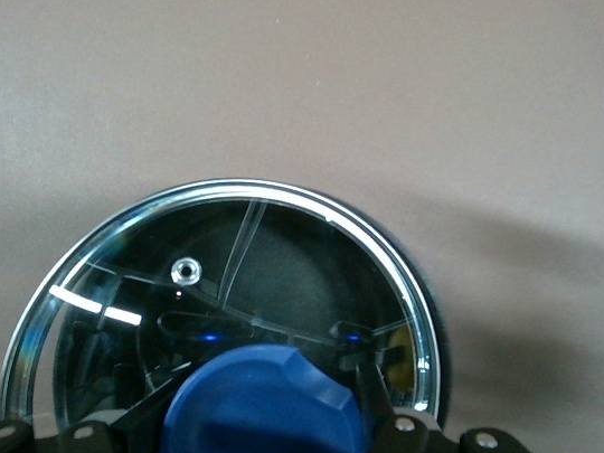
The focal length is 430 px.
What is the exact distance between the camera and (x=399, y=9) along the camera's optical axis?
0.902 ft

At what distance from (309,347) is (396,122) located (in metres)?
0.15

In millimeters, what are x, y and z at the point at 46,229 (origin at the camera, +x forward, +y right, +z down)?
(257, -152, 2)

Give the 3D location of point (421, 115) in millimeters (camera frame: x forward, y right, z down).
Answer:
(273, 75, -70)

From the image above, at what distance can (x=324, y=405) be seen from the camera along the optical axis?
12.3 cm

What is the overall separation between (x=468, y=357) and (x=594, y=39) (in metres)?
0.22

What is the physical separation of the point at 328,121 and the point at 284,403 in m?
0.19

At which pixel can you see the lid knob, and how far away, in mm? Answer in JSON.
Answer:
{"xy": [263, 423], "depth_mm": 123}

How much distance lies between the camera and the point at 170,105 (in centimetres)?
26.4

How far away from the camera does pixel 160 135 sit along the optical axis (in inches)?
10.36

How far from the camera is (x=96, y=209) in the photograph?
10.20 inches

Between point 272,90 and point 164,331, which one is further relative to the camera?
point 272,90

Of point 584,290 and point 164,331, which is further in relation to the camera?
point 584,290

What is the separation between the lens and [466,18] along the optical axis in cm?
27.7

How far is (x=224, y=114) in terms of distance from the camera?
0.27 meters

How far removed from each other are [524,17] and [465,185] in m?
0.12

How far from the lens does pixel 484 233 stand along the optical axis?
273 mm

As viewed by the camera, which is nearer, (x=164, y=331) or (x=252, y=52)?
(x=164, y=331)
